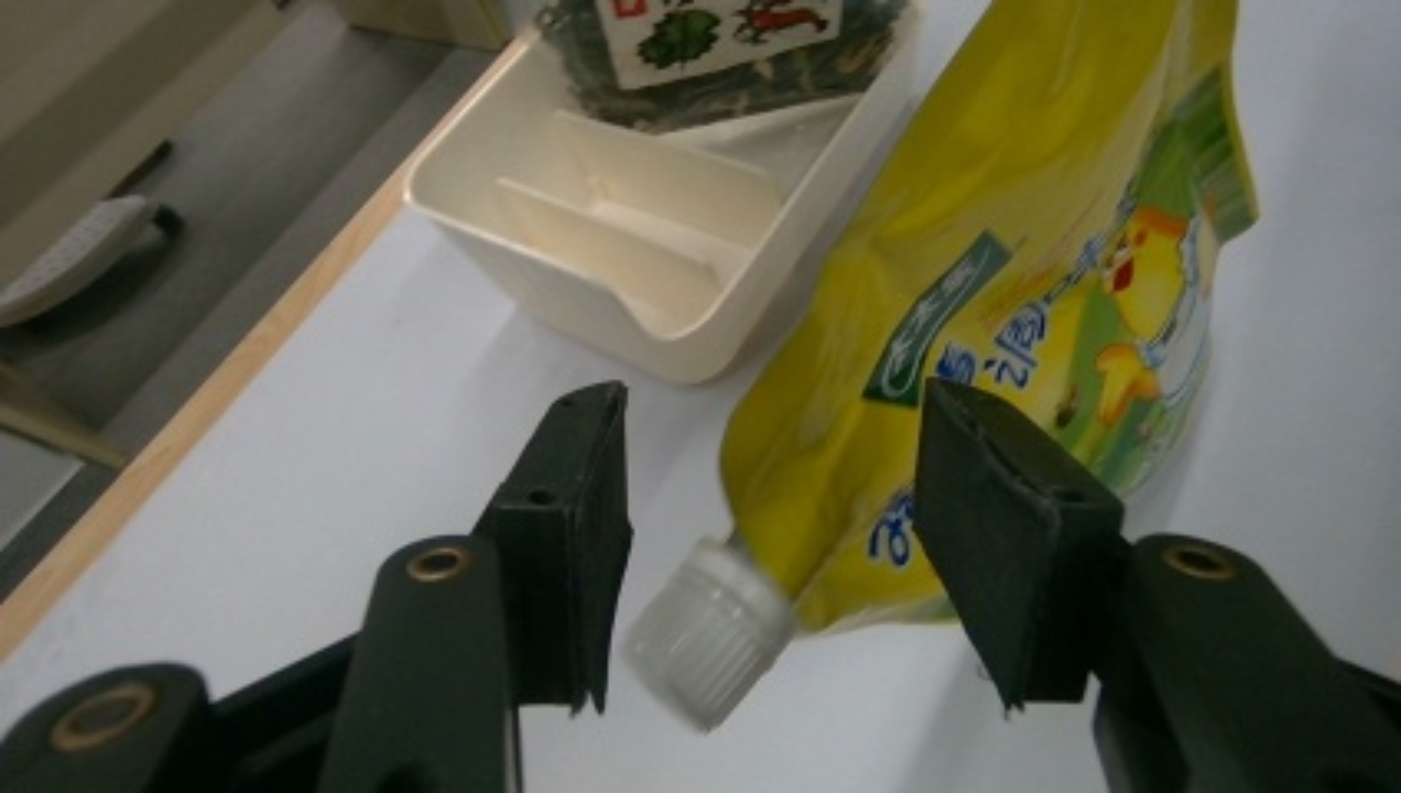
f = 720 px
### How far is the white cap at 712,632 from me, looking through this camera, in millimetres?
102 millimetres

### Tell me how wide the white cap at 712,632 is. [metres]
0.022 metres

